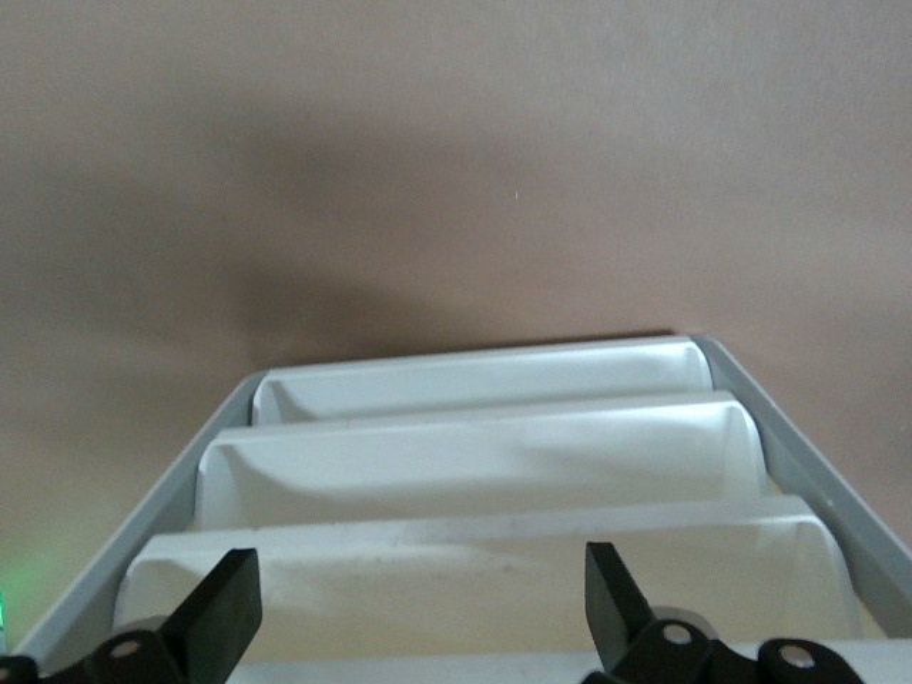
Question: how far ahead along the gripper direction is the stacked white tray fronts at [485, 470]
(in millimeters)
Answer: About 98 mm, forward only.

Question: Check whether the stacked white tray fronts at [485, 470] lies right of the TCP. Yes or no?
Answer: yes

